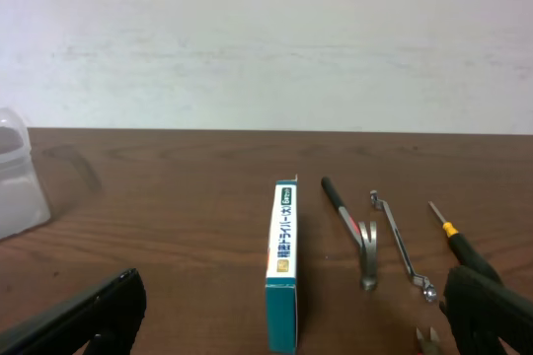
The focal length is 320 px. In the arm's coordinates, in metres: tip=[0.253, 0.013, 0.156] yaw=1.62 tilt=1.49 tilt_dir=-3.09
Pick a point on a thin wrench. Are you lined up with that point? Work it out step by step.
Thin wrench: at (419, 280)
Going straight down, the gripper lands: below the image
Gap right in the image ≈ 0.120 m
Gap up in the image ≈ 0.153 m
Image right, in the arm's axes = (cos(yaw), sin(yaw)) = (cos(1.62), sin(1.62)) = (-0.049, 0.999)
Image up, in the arm's axes = (-sin(yaw), cos(yaw)) = (-0.999, -0.049)
Move = gap right · image right + gap up · image up = 0.120 · (-0.049, 0.999) + 0.153 · (-0.999, -0.049) = (-0.159, 0.112) m
New position = tip + move = (0.253, 0.013) + (-0.159, 0.112) = (0.094, 0.125) m
Distance to move = √((-0.159)² + 0.112²) = 0.194 m
Lined up (within 0.02 m)? 0.194 ≥ 0.02, so no
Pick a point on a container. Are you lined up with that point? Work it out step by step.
Container: at (11, 206)
Going straight down, the gripper lands: below the image
Gap right in the image ≈ -0.306 m
Gap up in the image ≈ 0.214 m
Image right, in the arm's axes = (cos(yaw), sin(yaw)) = (cos(1.62), sin(1.62)) = (-0.049, 0.999)
Image up, in the arm's axes = (-sin(yaw), cos(yaw)) = (-0.999, -0.049)
Move = gap right · image right + gap up · image up = -0.306 · (-0.049, 0.999) + 0.214 · (-0.999, -0.049) = (-0.199, -0.316) m
New position = tip + move = (0.253, 0.013) + (-0.199, -0.316) = (0.054, -0.303) m
Distance to move = √((-0.199)² + (-0.316)²) = 0.373 m
Lined up (within 0.02 m)? 0.373 ≥ 0.02, so no
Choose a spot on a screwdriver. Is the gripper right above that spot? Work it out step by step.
Screwdriver: at (465, 252)
Going straight down, the gripper lands: below the image
Gap right in the image ≈ 0.172 m
Gap up in the image ≈ 0.178 m
Image right, in the arm's axes = (cos(yaw), sin(yaw)) = (cos(1.62), sin(1.62)) = (-0.049, 0.999)
Image up, in the arm's axes = (-sin(yaw), cos(yaw)) = (-0.999, -0.049)
Move = gap right · image right + gap up · image up = 0.172 · (-0.049, 0.999) + 0.178 · (-0.999, -0.049) = (-0.186, 0.163) m
New position = tip + move = (0.253, 0.013) + (-0.186, 0.163) = (0.067, 0.176) m
Distance to move = √((-0.186)² + 0.163²) = 0.247 m
Lined up (within 0.02 m)? 0.247 ≥ 0.02, so no
